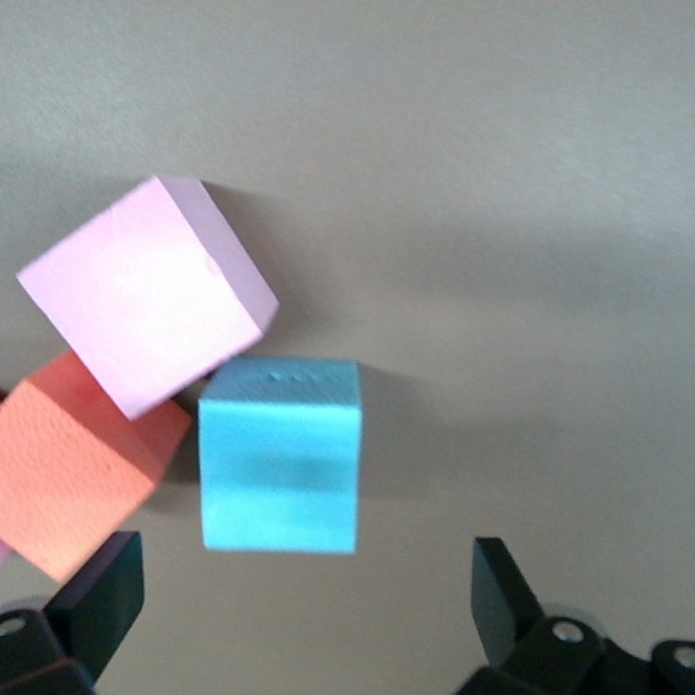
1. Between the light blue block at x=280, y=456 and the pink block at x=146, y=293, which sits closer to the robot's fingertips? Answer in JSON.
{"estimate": "light blue block"}
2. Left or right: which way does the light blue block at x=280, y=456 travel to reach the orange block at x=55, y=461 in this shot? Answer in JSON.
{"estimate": "left"}
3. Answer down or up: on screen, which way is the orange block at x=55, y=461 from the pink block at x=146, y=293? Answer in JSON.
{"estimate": "down"}
